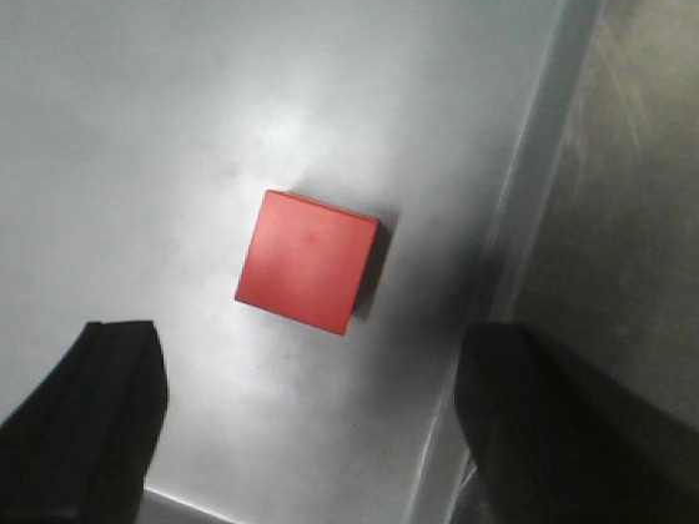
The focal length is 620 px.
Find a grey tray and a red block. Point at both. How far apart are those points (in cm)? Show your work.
Grey tray: pixel (112, 86), depth ≈ 23.7 cm
Red block: pixel (308, 246), depth ≈ 18.9 cm
Offset in the image plane ≈ 9.4 cm
Depth offset = 23.7 − 18.9 = 4.8 cm
Straight-line distance = √(offset in the image plane² + depth offset²) = √(9.4² + 4.8²) = 10.6 cm
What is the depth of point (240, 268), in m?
0.228
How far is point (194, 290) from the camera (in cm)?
23.2
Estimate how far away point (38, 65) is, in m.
0.243
